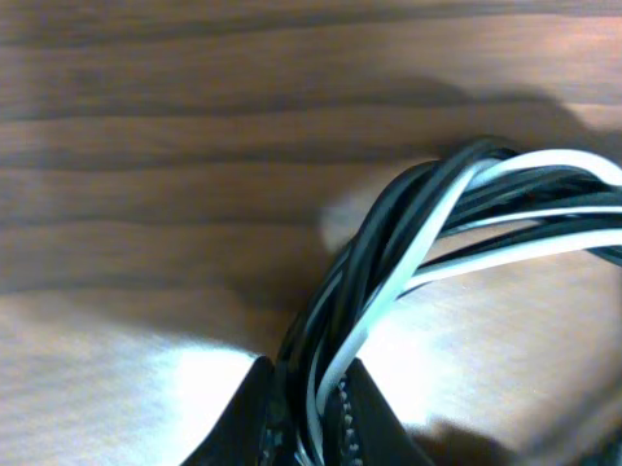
the surface at x=38, y=337 depth (from camera) (meters) = 0.093
viewer distance to the surface at x=5, y=88 (meters) = 0.076
the surface at x=399, y=93 camera depth (meters) = 0.087
distance from camera to the surface at x=68, y=260 (meters) = 0.088
camera-to-surface at x=110, y=18 distance (meters) = 0.075
the surface at x=477, y=96 depth estimate (meters) = 0.090
